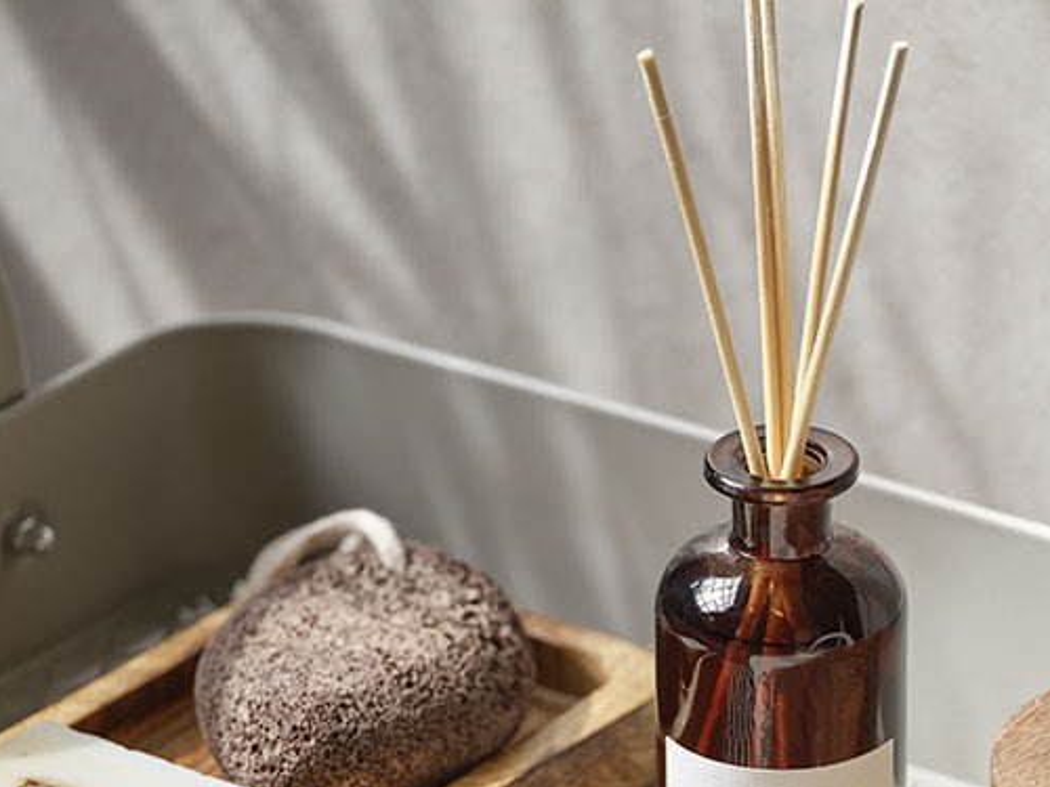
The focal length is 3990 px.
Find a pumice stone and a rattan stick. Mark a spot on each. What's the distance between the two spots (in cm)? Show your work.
Pumice stone: at (360, 672), depth ≈ 94.7 cm
Rattan stick: at (841, 265), depth ≈ 87.6 cm
Difference in the image plane ≈ 14.5 cm
Depth difference = 94.7 - 87.6 = 7.1 cm
Distance = sqrt(difference in the image plane^2 + depth difference^2) = sqrt(14.5^2 + 7.1^2) = 16.1 cm
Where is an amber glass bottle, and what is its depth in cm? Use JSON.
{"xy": [784, 714], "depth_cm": 88.0}
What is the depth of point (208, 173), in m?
1.234
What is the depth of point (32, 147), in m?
1.273
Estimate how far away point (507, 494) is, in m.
1.078
